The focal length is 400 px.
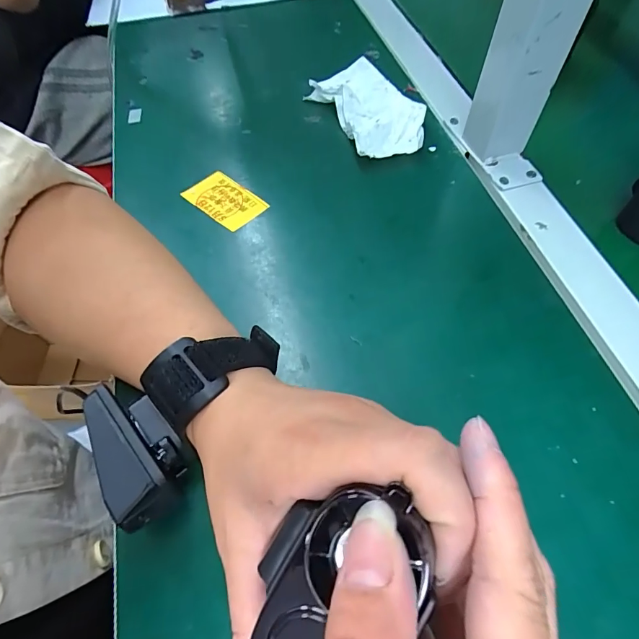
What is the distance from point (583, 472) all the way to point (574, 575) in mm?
51

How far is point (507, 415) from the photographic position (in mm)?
238

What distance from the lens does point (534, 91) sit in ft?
0.950

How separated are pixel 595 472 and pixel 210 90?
1.641ft

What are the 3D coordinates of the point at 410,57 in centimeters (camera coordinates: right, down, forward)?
(16.8, -48.2, 74.2)

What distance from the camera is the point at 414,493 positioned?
4.67 inches

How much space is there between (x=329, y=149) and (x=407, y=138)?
70mm

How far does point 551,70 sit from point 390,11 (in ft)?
1.480

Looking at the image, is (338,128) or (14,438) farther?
(338,128)

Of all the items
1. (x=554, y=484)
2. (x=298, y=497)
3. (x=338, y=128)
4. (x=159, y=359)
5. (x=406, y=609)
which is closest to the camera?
(x=406, y=609)

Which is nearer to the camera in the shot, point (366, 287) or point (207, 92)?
point (366, 287)

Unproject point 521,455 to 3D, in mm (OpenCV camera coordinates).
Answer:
(112, 76, 225)

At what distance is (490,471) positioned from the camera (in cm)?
12.1

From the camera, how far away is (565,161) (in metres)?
0.867

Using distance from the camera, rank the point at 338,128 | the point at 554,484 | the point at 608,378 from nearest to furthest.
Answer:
1. the point at 554,484
2. the point at 608,378
3. the point at 338,128

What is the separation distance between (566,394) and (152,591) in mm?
247

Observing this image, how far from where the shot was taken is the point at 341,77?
0.390m

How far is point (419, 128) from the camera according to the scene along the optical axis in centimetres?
34.5

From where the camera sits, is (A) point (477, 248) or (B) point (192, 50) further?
(B) point (192, 50)

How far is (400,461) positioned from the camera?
119 millimetres

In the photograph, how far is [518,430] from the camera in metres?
0.234

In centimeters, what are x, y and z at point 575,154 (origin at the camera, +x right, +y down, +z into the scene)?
(54.3, -34.9, 85.5)

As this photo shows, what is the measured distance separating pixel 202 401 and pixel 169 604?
101 mm
